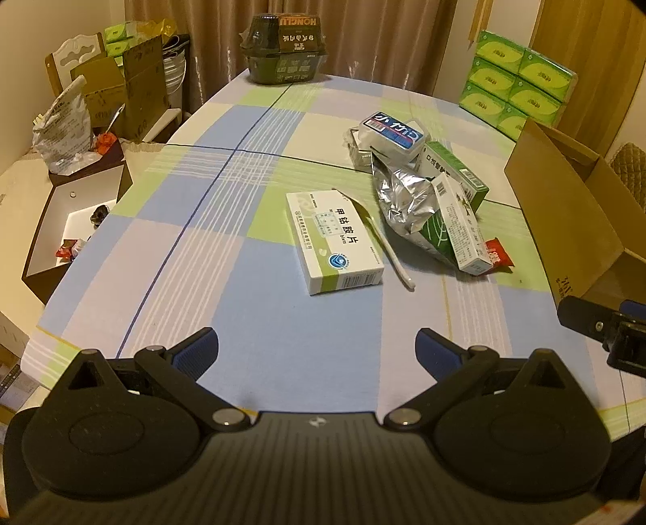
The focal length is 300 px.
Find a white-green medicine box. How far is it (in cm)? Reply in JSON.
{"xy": [335, 242], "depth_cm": 28.7}
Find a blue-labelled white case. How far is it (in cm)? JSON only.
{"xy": [394, 133], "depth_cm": 37.7}
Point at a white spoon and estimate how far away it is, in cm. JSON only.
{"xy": [392, 254], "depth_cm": 31.5}
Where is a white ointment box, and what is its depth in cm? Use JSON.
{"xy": [460, 230], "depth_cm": 30.1}
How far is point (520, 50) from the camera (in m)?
0.467
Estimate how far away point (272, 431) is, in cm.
5.6
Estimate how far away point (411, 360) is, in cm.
24.2
